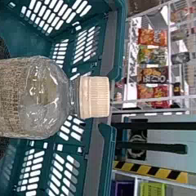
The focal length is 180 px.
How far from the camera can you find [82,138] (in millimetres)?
321

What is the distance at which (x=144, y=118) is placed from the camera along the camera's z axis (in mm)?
2139

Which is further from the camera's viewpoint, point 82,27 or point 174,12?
point 174,12

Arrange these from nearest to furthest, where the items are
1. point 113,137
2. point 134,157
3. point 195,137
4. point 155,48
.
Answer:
point 113,137, point 155,48, point 195,137, point 134,157

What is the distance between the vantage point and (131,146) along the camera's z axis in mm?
1569

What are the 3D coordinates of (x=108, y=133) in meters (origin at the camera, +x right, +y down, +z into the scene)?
(0.015, 0.057, 0.289)

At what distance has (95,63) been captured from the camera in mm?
376

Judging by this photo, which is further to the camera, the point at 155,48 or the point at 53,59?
the point at 155,48

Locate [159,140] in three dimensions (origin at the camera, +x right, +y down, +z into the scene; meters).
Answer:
(0.656, 0.455, 2.012)

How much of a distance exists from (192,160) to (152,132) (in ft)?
1.561

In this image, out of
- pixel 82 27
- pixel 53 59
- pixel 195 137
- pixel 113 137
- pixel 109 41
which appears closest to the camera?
pixel 113 137

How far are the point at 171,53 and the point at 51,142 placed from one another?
42.54 inches

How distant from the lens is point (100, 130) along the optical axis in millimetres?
299

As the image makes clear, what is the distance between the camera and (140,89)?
136.2cm

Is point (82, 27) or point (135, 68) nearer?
point (82, 27)

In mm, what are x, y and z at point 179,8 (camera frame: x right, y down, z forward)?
(557, -621, 1299)

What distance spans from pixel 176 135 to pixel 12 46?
1.892 metres

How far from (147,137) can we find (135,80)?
930 millimetres

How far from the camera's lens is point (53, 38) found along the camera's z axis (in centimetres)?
50.0

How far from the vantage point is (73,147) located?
32.7 centimetres

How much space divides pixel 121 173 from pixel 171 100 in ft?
2.774

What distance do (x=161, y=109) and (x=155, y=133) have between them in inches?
32.41

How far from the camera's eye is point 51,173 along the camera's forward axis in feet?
1.097
